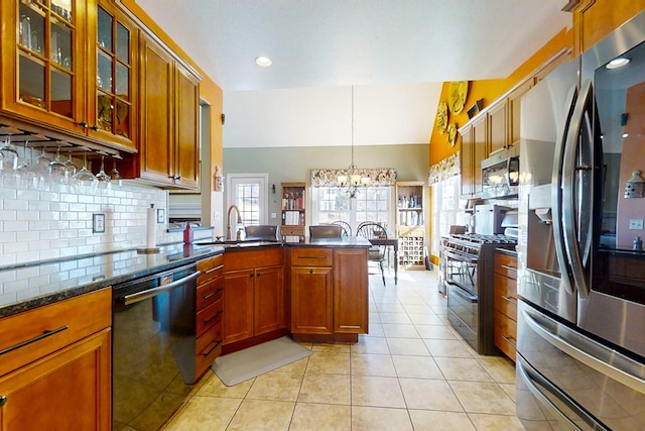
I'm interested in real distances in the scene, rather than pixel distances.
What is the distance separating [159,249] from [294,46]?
1.99 meters

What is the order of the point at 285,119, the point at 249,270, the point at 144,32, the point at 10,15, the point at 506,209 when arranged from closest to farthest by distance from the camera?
the point at 10,15 → the point at 144,32 → the point at 249,270 → the point at 506,209 → the point at 285,119

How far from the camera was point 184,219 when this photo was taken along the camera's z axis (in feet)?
15.6

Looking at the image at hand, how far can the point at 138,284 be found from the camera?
1285 mm

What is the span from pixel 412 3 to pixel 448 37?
22.6 inches

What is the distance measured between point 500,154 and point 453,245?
980 millimetres

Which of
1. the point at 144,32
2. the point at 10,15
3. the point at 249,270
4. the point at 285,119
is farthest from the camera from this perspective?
the point at 285,119

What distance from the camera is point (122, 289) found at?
3.95 feet

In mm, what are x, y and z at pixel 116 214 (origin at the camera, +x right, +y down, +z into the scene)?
(-1446, -7, 1971)

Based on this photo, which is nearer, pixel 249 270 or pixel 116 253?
pixel 116 253

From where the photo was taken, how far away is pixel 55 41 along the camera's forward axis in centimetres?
126

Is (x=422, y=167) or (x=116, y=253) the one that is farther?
(x=422, y=167)

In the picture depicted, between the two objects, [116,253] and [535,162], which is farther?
[116,253]

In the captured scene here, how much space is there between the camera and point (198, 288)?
5.96 ft

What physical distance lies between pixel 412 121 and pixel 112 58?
5330 millimetres

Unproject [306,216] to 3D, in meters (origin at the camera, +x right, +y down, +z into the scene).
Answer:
(-0.35, 0.02, 6.38)

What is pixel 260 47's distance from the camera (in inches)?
96.3

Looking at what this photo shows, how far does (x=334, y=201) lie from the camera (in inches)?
255

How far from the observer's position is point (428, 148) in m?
6.20

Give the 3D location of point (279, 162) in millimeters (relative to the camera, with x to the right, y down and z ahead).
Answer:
(-992, -1237, 6508)

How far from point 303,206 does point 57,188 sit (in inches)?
194

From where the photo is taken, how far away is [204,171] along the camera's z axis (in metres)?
3.13

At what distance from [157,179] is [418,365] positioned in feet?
7.76
